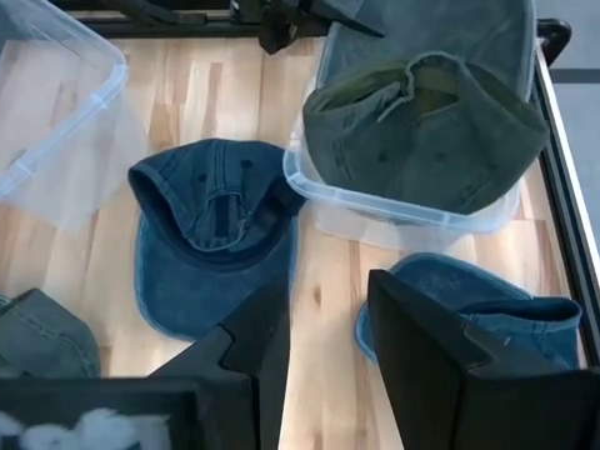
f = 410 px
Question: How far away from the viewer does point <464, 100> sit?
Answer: The camera is 30.8 cm from point <464, 100>.

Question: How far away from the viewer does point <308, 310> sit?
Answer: The camera is 43.8 cm from point <308, 310>.

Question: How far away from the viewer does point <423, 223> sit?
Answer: The camera is 31.8 cm from point <423, 223>.

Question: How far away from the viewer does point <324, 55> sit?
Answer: The camera is 37.6 cm from point <324, 55>.

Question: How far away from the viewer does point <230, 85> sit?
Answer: The camera is 54.5 cm from point <230, 85>.

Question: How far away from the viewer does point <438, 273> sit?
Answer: The camera is 42.3 cm from point <438, 273>.

